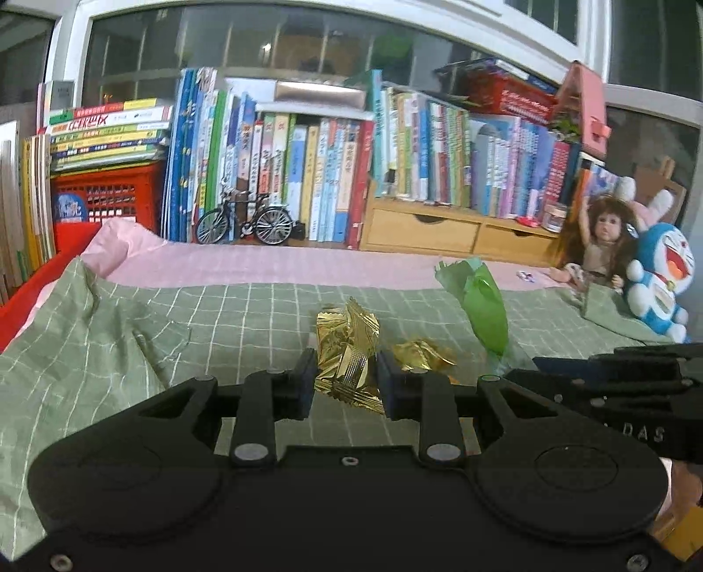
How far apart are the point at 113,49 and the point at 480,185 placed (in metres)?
0.997

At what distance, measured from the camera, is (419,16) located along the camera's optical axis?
57.2 cm

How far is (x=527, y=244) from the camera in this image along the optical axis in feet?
2.222

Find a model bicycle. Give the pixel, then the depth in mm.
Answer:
[244,220], 550 mm

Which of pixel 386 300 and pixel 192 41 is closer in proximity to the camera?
pixel 386 300

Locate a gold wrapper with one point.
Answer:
(349,354)

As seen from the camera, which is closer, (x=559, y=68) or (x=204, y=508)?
(x=204, y=508)

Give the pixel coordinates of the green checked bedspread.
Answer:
(220, 335)

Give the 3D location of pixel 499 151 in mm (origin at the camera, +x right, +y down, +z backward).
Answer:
(308, -258, -586)

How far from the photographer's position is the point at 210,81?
0.416 m

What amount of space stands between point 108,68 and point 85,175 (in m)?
0.465

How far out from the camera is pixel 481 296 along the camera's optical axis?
7.36 inches

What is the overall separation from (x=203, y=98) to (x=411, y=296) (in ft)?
1.462

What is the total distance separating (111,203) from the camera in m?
0.434

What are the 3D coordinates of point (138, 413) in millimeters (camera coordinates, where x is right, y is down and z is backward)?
(-54, 35, -66)

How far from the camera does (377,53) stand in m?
0.697

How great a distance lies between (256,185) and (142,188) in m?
0.201

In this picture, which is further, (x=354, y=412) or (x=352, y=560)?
(x=354, y=412)

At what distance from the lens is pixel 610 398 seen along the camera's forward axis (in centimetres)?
10.2

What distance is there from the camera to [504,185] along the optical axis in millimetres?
627
